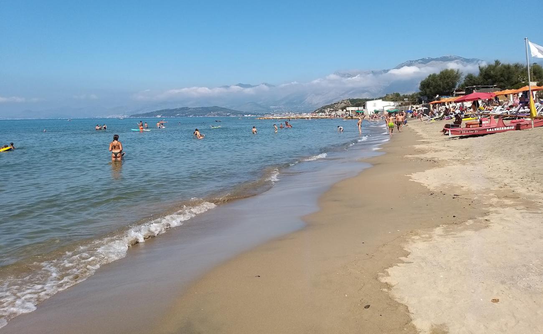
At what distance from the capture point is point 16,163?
20.4 meters

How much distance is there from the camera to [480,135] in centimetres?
1989

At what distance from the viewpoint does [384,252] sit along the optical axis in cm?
509

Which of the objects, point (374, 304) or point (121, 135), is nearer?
point (374, 304)

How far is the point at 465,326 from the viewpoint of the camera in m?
3.16

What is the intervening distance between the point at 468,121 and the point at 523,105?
3610 millimetres

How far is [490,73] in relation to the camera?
218 ft

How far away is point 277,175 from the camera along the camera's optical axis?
1421 cm

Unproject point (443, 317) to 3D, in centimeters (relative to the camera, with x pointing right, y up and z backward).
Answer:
(160, -140, -335)

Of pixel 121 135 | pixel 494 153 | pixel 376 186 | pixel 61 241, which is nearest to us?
pixel 61 241

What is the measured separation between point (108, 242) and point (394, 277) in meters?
4.98

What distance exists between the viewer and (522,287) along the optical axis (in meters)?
3.69

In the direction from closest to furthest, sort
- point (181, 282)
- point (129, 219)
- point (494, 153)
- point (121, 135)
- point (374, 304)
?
point (374, 304) < point (181, 282) < point (129, 219) < point (494, 153) < point (121, 135)

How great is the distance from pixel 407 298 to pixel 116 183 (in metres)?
11.4

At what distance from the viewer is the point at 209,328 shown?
140 inches

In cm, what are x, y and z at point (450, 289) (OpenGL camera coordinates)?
(189, -129, -380)

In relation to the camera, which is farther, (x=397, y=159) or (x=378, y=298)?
(x=397, y=159)

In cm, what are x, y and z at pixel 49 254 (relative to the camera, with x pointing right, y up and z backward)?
(-372, -147, -605)

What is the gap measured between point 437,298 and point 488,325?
56 cm

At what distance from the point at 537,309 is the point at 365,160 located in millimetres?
13411

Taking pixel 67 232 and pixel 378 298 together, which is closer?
pixel 378 298

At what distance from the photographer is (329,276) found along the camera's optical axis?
14.8 ft

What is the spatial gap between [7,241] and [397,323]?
23.2ft
